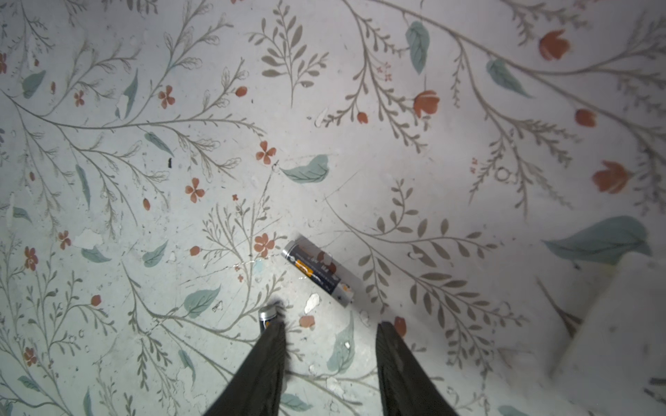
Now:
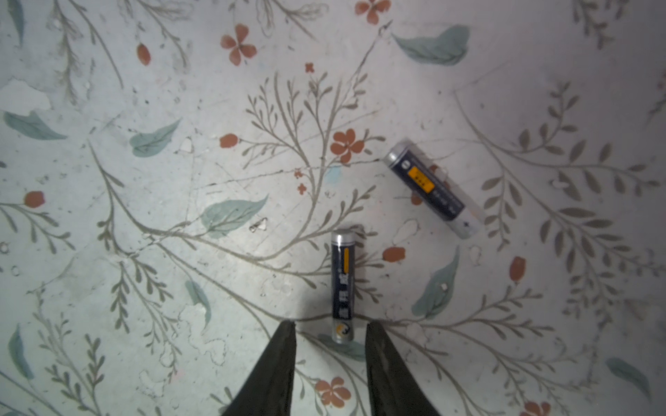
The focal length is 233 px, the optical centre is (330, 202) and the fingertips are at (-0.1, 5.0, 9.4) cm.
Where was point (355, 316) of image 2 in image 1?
[287, 373]
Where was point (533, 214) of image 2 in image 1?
[401, 281]
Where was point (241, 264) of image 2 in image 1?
[210, 335]
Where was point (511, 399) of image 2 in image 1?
out of view
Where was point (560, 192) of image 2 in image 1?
[417, 261]
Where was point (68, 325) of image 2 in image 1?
[114, 386]
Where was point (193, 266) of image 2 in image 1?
[182, 339]
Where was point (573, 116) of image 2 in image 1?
[412, 203]
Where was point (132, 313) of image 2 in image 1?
[149, 376]
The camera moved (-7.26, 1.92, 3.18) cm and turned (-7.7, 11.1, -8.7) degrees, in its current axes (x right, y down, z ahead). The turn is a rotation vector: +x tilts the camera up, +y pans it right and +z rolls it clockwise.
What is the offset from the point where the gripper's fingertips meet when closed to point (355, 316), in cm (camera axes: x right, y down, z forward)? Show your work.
Match in image 1: (287, 373)
Lens distortion: small
With the camera's turn undone = (287, 373) rotated by (7.7, -11.1, 8.7) degrees = (221, 327)
Shift in x = 221 − 355 = -134 px
Pixels from centre = 221 − 330 = -109 px
Depth = (focal length × move right − pixels from centre × move ahead) ÷ shift = (233 × (-7.26) − (-109) × 3.18) ÷ (-134) = (-1691.58 − (-346.62)) ÷ (-134) = -1344.96 ÷ (-134) = 10.0 cm
Right of the camera ≈ 1.1 cm
Down from the camera ≈ 4.6 cm
From the fingertips = (right, down, depth) − fingertips = (1.1, 4.6, 10.0) − (-0.1, 5.0, 9.4) = (1.2, -0.4, 0.6) cm
If I closed now, would that point be between the fingertips? maybe
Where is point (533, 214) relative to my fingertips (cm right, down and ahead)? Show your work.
Match in image 1: (401, 281)
Lens distortion: small
With the camera's turn undone = (401, 281) rotated by (7.7, -11.1, 8.7) degrees = (343, 251)
Shift in x = 343 − 533 = -190 px
Pixels from centre = 343 − 330 = 13 px
Depth = (focal length × move right − pixels from centre × move ahead) ÷ shift = (233 × (-7.26) − 13 × 3.18) ÷ (-190) = (-1691.58 − 41.34) ÷ (-190) = -1732.92 ÷ (-190) = 9.1 cm
Right of the camera = (x − centre x) × depth ÷ focal length = (533 − 330) × 9.1 ÷ 233 = 7.9 cm
Down from the camera = (y − centre y) × depth ÷ focal length = (214 − 202) × 9.1 ÷ 233 = 0.5 cm
From the fingertips = (right, down, depth) − fingertips = (7.9, 0.5, 9.1) − (-0.1, 5.0, 9.4) = (8.0, -4.5, -0.3) cm
If I closed now, would that point be between the fingertips? no
